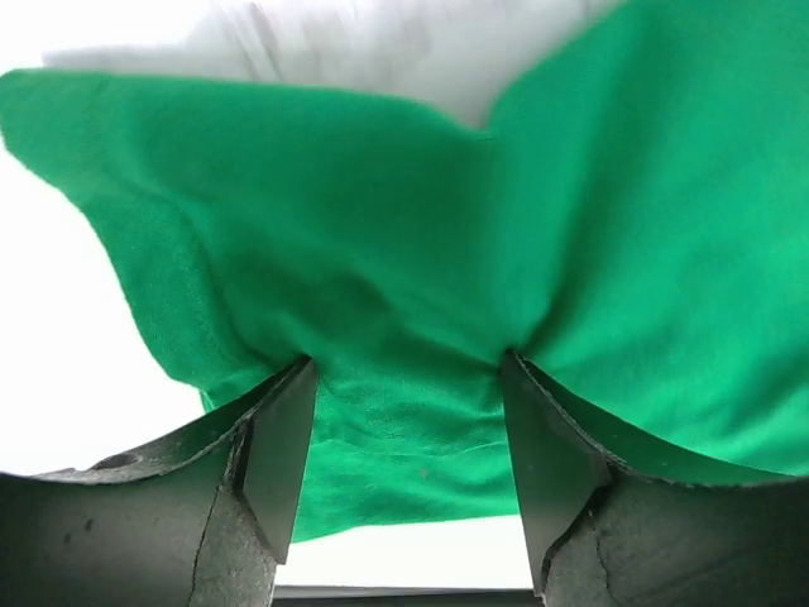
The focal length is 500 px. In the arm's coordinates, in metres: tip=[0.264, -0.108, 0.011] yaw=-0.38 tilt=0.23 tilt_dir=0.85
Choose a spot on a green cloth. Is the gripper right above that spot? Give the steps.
Green cloth: at (616, 233)
Spot straight below the gripper: (405, 367)
Offset right in the picture: about 0.053 m
Offset up in the picture: about 0.045 m
Picture right, in the arm's axes = (cos(yaw), sin(yaw)) = (cos(-0.38), sin(-0.38)) = (0.929, -0.371)
Picture up, in the arm's axes = (-sin(yaw), cos(yaw)) = (0.371, 0.929)
Move = offset right * picture right + offset up * picture up = 0.053 * (0.929, -0.371) + 0.045 * (0.371, 0.929) = (0.066, 0.022) m
Target = tip + move = (0.264, -0.108) + (0.066, 0.022) = (0.330, -0.086) m
Distance to move = sqrt(0.066^2 + 0.022^2) = 0.070 m
Lined up (within 0.02 m)? 0.070 >= 0.02, so no
